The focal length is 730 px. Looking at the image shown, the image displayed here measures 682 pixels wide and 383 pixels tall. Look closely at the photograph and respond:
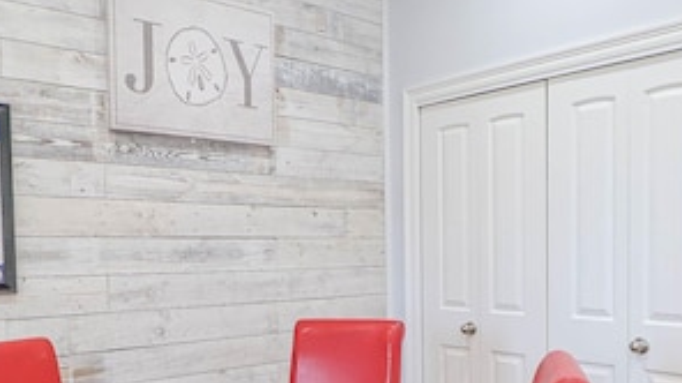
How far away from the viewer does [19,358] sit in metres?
2.08

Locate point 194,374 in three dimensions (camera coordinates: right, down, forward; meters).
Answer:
(-0.60, 0.76, 2.97)

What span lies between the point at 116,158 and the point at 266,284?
0.84m

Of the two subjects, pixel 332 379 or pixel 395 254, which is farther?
pixel 395 254

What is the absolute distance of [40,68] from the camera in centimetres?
269

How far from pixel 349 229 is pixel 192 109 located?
0.98 m

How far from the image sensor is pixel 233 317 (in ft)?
10.2

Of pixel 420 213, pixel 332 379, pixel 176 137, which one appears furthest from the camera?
pixel 420 213

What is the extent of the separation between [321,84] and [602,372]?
182cm

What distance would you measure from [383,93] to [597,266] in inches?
57.8

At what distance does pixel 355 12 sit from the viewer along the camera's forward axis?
3.71m

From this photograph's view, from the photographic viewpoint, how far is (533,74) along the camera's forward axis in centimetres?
310

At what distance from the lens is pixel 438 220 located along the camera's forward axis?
3522 mm

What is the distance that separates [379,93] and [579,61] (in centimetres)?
112

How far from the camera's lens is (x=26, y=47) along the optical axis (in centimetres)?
267

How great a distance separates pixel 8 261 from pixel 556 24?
2283mm

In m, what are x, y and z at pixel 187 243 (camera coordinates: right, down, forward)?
(-0.62, 0.22, 3.01)

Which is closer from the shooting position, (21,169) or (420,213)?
(21,169)

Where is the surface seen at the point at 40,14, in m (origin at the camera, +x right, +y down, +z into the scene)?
(-1.05, -0.61, 2.71)

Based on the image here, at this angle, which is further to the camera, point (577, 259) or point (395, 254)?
point (395, 254)

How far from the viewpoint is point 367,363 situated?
248cm

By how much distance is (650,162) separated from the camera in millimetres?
2708

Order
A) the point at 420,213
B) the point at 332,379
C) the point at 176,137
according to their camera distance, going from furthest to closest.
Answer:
the point at 420,213
the point at 176,137
the point at 332,379
